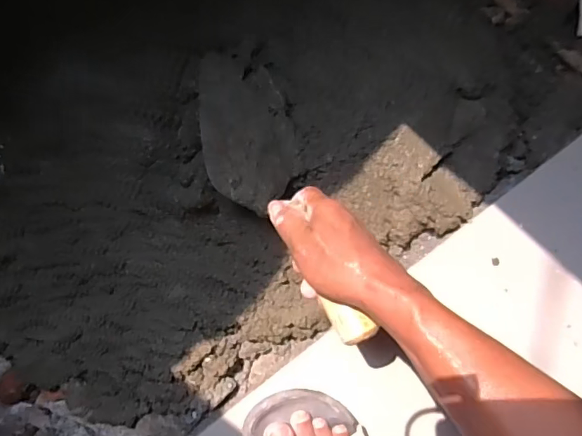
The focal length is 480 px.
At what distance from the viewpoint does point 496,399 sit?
281 millimetres

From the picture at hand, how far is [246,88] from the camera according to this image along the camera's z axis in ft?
1.580

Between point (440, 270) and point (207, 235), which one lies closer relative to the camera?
point (207, 235)

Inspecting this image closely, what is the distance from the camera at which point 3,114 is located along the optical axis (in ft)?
1.460

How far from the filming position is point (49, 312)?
0.453m

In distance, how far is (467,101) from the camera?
21.20 inches

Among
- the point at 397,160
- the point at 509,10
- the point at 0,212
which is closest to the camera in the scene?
the point at 0,212

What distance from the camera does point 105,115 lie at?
18.06 inches

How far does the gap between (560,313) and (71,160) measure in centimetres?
55.2

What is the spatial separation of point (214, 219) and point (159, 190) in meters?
0.062

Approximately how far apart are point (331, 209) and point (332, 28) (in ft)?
0.775

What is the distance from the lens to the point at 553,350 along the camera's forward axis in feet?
1.814

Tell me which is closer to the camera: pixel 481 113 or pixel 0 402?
pixel 0 402

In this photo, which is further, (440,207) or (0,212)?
(440,207)

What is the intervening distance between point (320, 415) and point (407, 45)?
15.84 inches

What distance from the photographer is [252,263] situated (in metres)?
0.497

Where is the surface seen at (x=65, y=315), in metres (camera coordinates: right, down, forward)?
(-0.219, 0.095, 0.457)

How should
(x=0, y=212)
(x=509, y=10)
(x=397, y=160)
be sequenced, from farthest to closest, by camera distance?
(x=509, y=10) → (x=397, y=160) → (x=0, y=212)

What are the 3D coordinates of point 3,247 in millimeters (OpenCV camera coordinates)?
(-274, 28, 446)

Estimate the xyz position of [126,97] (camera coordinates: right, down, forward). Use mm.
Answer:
(-161, -118, 460)

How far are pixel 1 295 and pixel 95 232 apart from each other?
10.2cm

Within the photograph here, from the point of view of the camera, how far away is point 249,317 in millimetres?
496

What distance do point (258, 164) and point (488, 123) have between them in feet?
0.888
